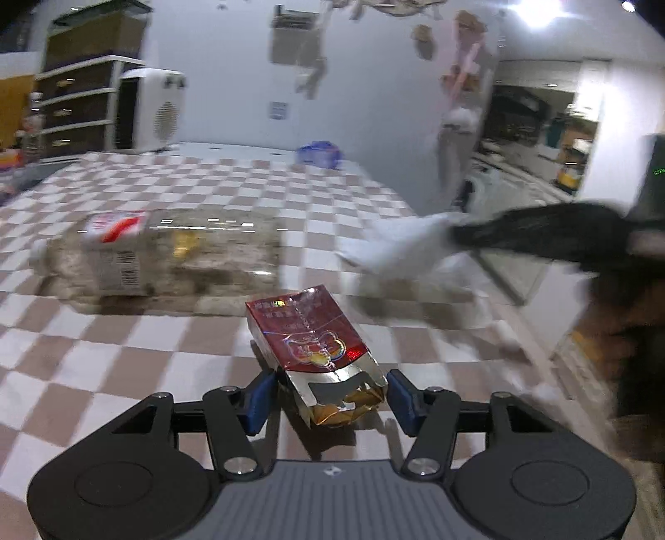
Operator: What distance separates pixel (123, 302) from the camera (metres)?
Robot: About 0.201 metres.
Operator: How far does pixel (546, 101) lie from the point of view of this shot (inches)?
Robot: The camera is 71.3 inches from pixel (546, 101).
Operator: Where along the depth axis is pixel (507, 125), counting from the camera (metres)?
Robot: The depth is 2.483 metres.
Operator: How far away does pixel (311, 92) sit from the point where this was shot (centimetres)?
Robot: Pixel (311, 92) sits about 78.0 centimetres away.
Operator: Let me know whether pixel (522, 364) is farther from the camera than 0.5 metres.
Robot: no
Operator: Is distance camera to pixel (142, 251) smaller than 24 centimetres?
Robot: yes
